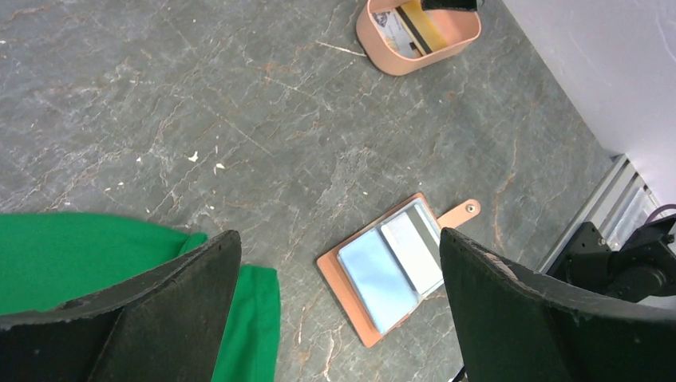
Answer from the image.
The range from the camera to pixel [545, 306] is 70mm.
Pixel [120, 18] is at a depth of 340mm.
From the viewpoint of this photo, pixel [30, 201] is 275mm away.
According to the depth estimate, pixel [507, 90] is 547mm from the camera.
